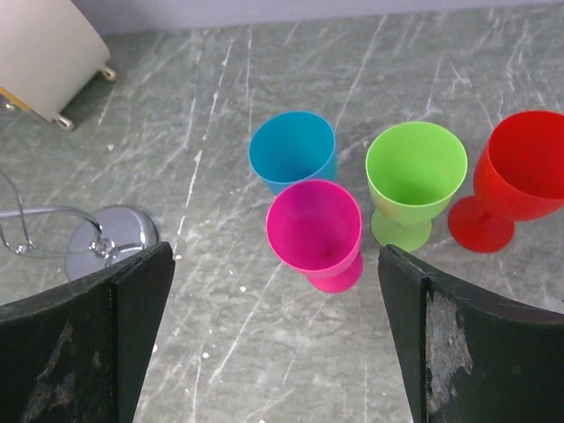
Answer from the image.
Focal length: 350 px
### what depth is the surface at column 267, row 77 at
586 millimeters

### The surface at column 483, row 14 is how far from the camera?
537 millimeters

### Give me the range from the camera to the surface at column 401, row 217.
317 millimeters

### Depth estimate for the surface at column 64, row 328, please.
77 millimeters

### How far off is the surface at column 40, row 277 from whoever took this picture?
540 millimeters

### Does the surface at column 263, row 71 fall at a range of less than 900 millimeters from the camera? (Y/N)
Y

